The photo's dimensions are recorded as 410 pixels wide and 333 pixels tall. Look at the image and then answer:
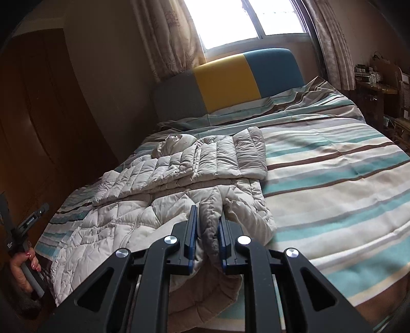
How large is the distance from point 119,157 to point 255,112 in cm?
166.7

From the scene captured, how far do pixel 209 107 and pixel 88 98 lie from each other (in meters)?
1.538

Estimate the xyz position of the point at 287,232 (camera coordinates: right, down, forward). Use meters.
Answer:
(0.116, 0.084, 0.189)

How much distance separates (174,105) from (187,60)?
15.93 inches

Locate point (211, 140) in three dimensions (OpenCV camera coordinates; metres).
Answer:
(0.019, -0.097, 0.472)

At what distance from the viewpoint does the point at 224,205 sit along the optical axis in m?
0.124

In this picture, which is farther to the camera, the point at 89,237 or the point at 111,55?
the point at 111,55

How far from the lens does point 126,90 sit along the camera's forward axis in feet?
4.241

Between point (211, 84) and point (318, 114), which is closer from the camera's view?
point (318, 114)

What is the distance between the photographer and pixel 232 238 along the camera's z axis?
8.1 centimetres

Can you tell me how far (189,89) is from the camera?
984mm

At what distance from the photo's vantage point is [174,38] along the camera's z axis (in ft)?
2.771

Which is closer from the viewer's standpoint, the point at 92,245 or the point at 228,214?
the point at 228,214

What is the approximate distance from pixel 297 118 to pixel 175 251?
27.78 inches

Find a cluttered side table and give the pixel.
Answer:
[376,82]

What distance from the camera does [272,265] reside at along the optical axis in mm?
61

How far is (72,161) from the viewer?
116.8 cm

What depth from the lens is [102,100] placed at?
1.379 m
